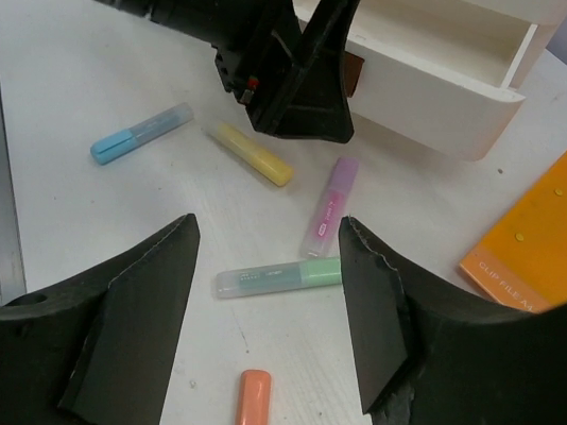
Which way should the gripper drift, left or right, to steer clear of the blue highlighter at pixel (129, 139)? right
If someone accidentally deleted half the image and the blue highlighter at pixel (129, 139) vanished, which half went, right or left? left
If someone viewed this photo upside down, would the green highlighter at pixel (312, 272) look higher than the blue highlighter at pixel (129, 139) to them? yes
